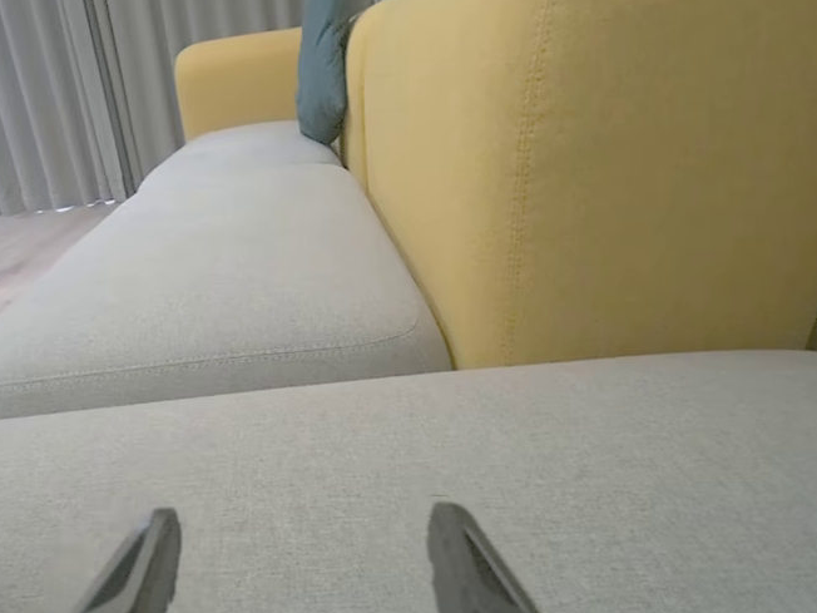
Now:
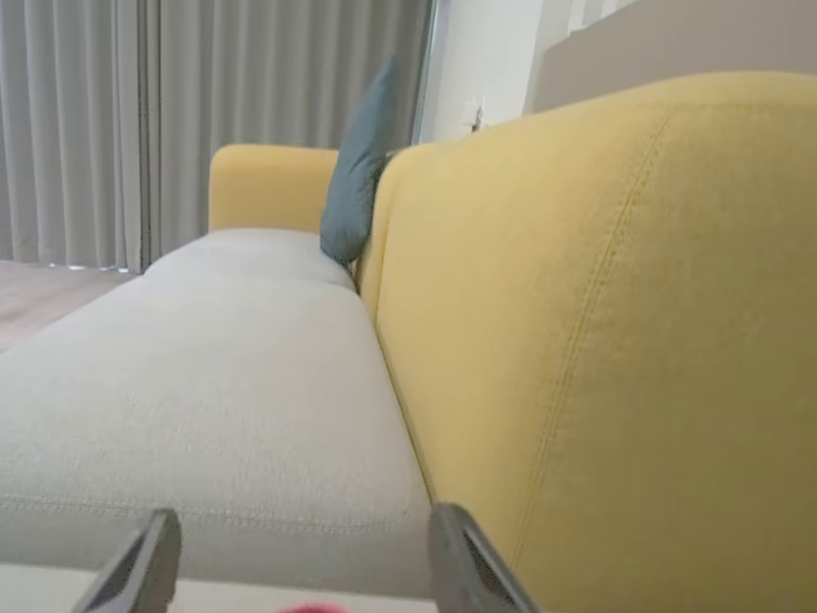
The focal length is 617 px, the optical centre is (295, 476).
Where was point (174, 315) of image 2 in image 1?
[180, 215]
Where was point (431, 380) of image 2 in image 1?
[422, 217]
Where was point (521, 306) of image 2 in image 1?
[480, 118]
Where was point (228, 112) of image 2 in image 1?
[181, 15]
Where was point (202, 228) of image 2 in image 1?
[179, 140]
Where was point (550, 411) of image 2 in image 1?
[515, 201]
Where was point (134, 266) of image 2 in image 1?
[119, 194]
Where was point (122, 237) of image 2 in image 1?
[101, 168]
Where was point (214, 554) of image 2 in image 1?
[263, 386]
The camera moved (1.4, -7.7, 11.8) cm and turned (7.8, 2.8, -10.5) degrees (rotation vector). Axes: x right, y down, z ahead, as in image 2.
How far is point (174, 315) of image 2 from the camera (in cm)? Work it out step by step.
Match in image 1: (180, 215)
Lens distortion: small
With the camera's turn undone = (180, 215) rotated by (-7.8, -2.8, 10.5) degrees = (195, 289)
Parallax in y = 289 - 315 = -26 px
Pixels from centre = 289 - 476 = -187 px
Depth = (focal length × move down - pixels from centre × move ahead) / parallax = (617 × (-7.7) - (-187) × 11.8) / (-26) = (-4750.9 - (-2206.6)) / (-26) = -2544.3 / (-26) = 97.9 cm
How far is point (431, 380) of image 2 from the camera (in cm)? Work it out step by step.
Match in image 1: (422, 217)
Lens distortion: small
With the camera's turn undone = (422, 217) rotated by (-7.8, -2.8, 10.5) degrees = (421, 335)
Parallax in y = 335 - 380 = -45 px
Pixels from centre = 335 - 476 = -141 px
Depth = (focal length × move down - pixels from centre × move ahead) / parallax = (617 × (-7.7) - (-141) × 11.8) / (-45) = (-4750.9 - (-1663.8)) / (-45) = -3087.1 / (-45) = 68.6 cm
